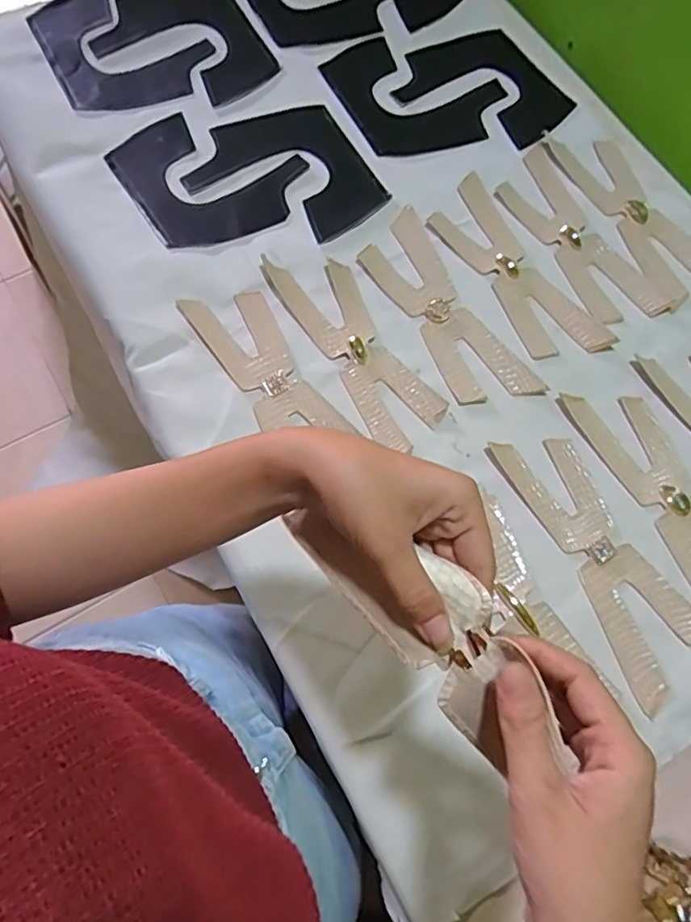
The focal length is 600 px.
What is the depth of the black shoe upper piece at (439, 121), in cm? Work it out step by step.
Edge pixels: (344, 106), (562, 92)
Physical size ≈ 25.2 cm
Apparent size = sqrt((562 - 344)^2 + (106 - 92)^2) = 218 px
Distance = focal length * physical size / apparent size = 600 * 25.2 / 218 = 69.4 cm
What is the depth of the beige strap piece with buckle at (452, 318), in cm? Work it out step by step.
Edge pixels: (402, 208), (542, 394)
Physical size ≈ 22.6 cm
Apparent size = sqrt((542 - 402)^2 + (394 - 208)^2) = 233 px
Distance = focal length * physical size / apparent size = 600 * 22.6 / 233 = 58.2 cm
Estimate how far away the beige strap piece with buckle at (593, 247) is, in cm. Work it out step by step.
Edge pixels: (536, 146), (671, 311)
Physical size ≈ 22.1 cm
Apparent size = sqrt((671 - 536)^2 + (311 - 146)^2) = 213 px
Distance = focal length * physical size / apparent size = 600 * 22.1 / 213 = 62.3 cm
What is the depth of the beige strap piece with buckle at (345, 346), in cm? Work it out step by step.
Edge pixels: (264, 256), (407, 452)
Physical size ≈ 23.0 cm
Apparent size = sqrt((407 - 264)^2 + (452 - 256)^2) = 243 px
Distance = focal length * physical size / apparent size = 600 * 23.0 / 243 = 56.8 cm
